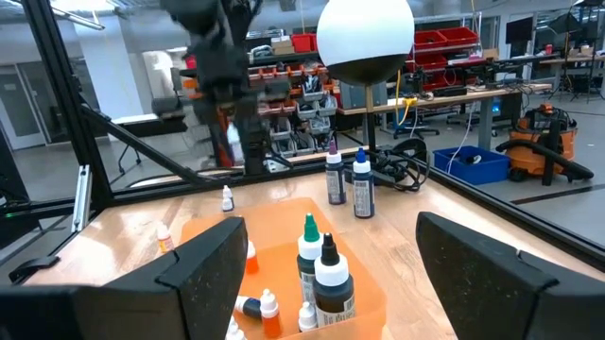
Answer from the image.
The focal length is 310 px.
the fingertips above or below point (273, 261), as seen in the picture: above
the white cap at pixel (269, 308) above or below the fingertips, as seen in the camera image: below
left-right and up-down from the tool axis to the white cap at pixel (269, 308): left by 4.3 centimetres, down by 17.0 centimetres
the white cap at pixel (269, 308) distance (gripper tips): 22.0 centimetres
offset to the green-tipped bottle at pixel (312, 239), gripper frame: left by 0.3 centimetres, down by 10.1 centimetres, forward by 14.5 centimetres
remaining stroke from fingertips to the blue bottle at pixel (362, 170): 36.5 centimetres
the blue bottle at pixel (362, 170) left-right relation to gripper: right
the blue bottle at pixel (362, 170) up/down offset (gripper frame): down by 11.6 centimetres
